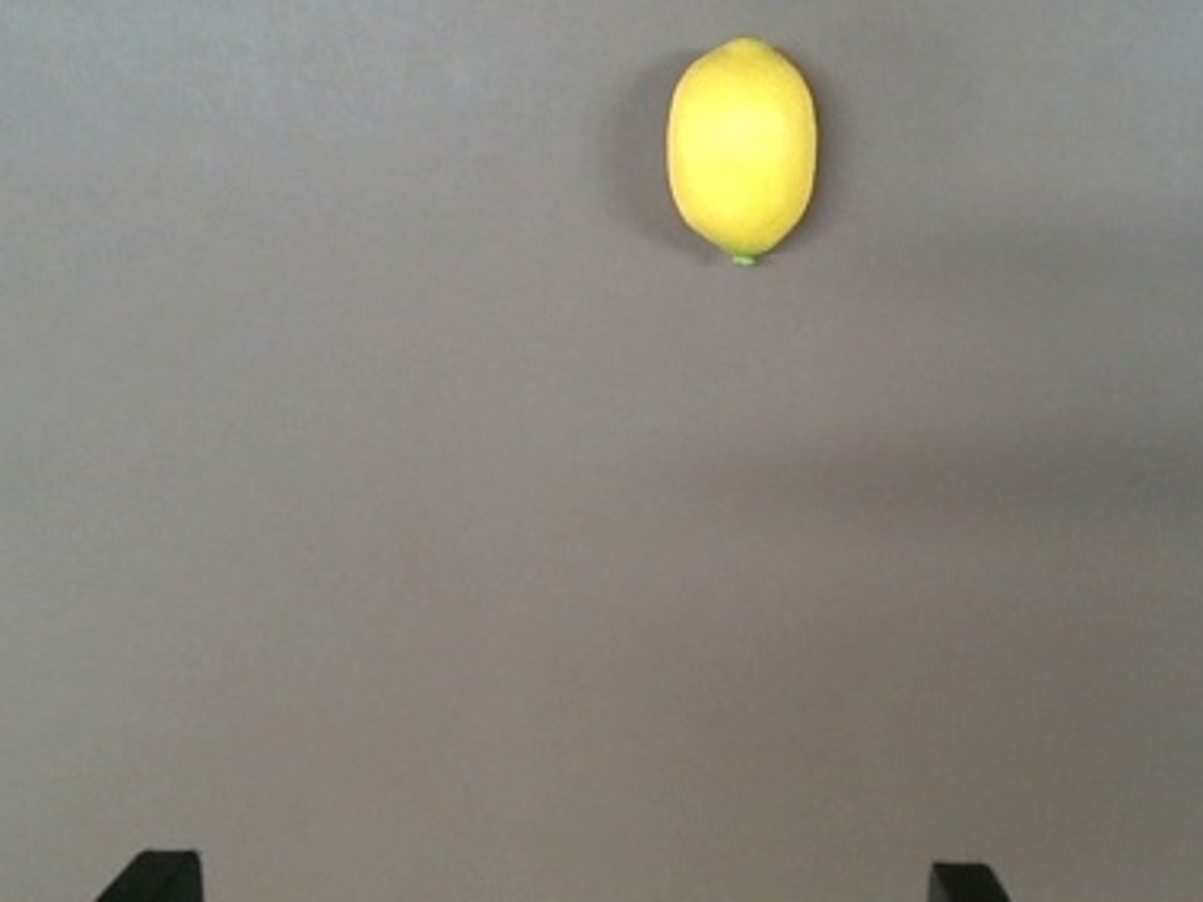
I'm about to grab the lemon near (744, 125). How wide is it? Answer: 2.3 inches.
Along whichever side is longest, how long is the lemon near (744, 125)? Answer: 3.6 inches.
